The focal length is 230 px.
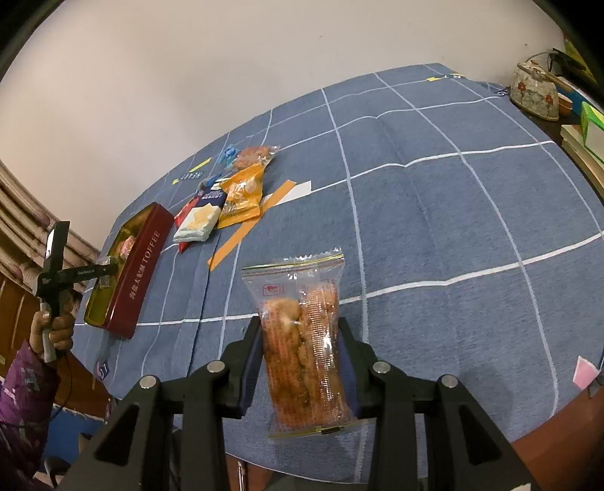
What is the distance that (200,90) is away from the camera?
0.408 metres

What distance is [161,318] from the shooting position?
0.808 ft

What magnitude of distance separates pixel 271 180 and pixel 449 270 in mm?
231

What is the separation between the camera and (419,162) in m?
0.191

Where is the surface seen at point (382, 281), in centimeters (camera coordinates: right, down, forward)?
(5.9, 1.4, 15.3)

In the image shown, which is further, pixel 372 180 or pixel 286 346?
pixel 372 180

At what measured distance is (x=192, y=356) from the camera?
0.193 metres

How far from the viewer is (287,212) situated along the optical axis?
0.775 feet

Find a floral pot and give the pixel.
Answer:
[534,93]

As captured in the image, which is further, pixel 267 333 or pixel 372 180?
pixel 372 180

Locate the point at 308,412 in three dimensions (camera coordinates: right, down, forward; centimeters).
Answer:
(0.5, 7.0, 9.1)

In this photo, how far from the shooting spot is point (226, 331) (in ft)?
0.628

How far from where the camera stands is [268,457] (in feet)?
0.381

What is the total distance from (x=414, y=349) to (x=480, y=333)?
4.5cm

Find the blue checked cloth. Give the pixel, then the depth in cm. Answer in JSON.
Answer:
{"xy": [434, 227], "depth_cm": 15.3}

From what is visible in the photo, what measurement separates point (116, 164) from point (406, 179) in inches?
32.98

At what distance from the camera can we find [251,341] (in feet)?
0.302

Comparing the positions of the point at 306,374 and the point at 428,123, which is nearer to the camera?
the point at 306,374

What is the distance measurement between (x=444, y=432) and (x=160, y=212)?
43.3 cm
